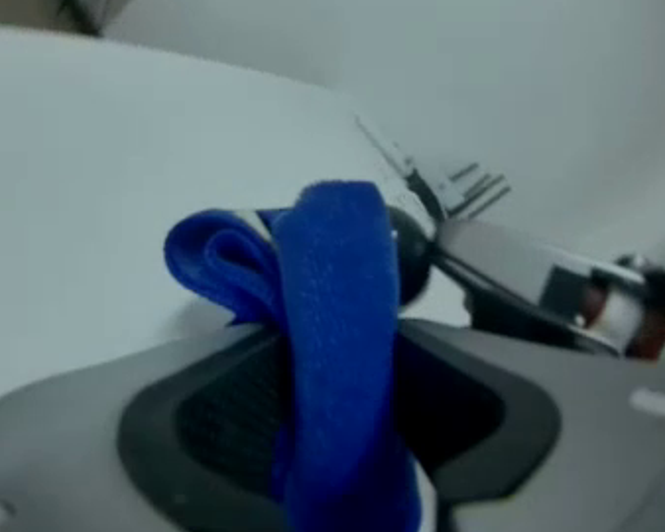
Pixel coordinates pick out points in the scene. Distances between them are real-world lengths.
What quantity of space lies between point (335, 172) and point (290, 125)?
4.06 inches

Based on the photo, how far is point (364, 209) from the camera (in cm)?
10.7

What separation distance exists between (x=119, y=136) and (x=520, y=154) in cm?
111.8

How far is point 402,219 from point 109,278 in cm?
15.4

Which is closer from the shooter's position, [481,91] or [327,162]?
[327,162]

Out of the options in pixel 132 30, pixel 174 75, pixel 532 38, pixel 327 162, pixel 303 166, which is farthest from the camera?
pixel 132 30

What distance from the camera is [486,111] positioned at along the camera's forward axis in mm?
833

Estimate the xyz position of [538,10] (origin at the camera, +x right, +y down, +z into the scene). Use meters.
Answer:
(0.696, -0.762, 0.609)

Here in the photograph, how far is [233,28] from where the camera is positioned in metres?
0.825

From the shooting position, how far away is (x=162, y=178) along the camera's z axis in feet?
0.604

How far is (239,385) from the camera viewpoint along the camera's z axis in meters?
0.086

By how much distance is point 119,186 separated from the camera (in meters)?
0.155

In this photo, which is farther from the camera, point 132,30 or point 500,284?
point 132,30

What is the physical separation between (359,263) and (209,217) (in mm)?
66

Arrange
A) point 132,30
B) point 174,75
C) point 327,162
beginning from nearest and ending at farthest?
point 174,75 → point 327,162 → point 132,30

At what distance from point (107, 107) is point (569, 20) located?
1.240m

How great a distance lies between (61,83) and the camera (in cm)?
13.3

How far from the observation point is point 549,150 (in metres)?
0.851

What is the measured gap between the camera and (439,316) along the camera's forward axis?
0.439m

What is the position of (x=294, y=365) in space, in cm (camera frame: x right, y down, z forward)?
(-1.3, 3.6, 11.0)

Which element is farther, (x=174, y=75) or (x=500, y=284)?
(x=174, y=75)

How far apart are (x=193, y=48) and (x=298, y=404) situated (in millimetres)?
1296

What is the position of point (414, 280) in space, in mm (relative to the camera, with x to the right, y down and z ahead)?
(41, 8, 151)
